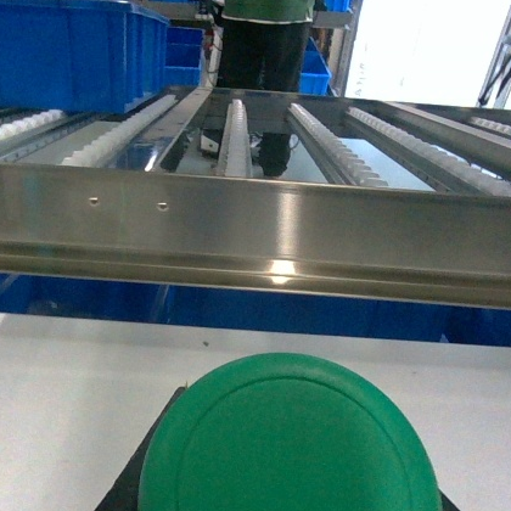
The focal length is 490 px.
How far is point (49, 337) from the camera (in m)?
0.472
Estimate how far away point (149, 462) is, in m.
0.067
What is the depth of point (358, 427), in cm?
6.7
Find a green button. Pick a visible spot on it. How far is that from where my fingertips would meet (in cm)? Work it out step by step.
Where the fingertips would meet: at (260, 404), depth ~ 10.1 cm
Green button: at (291, 475), depth ~ 6.5 cm
Ahead = object depth - fingertip depth = 6.5 - 10.1 = -3.6 cm
Right of the fingertips ~ 0.1 cm
Down from the fingertips ~ 0.1 cm
Distance = sqrt(ahead**2 + right**2 + down**2) = sqrt((-3.6)**2 + 0.1**2 + 0.1**2) = 3.6 cm
